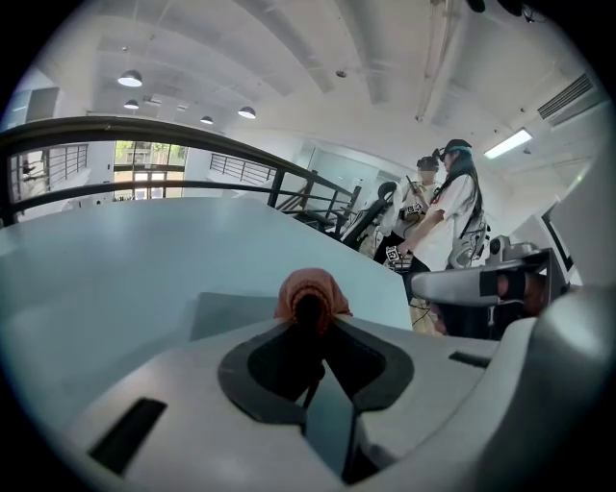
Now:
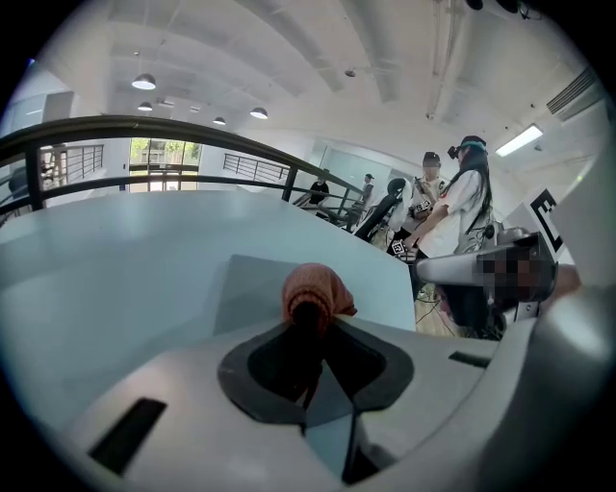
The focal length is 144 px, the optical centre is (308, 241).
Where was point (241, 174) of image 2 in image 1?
[228, 175]
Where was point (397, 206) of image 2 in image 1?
[387, 209]
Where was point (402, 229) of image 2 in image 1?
[393, 233]
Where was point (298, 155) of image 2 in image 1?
[286, 156]
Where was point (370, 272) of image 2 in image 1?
[367, 293]
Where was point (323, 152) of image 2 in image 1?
[312, 153]
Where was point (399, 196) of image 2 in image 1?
[390, 199]
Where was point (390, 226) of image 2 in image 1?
[379, 229]
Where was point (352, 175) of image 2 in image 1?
[340, 176]
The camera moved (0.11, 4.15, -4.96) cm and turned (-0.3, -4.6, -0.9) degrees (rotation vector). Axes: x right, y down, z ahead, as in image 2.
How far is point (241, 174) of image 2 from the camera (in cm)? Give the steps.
Same point in image 1: (228, 175)
Lens distortion: too large to triangulate
Depth ≈ 592.7 cm
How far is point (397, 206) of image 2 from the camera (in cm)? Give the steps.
Same point in image 1: (387, 209)
Lens distortion: too large to triangulate
Depth ≈ 102.2 cm
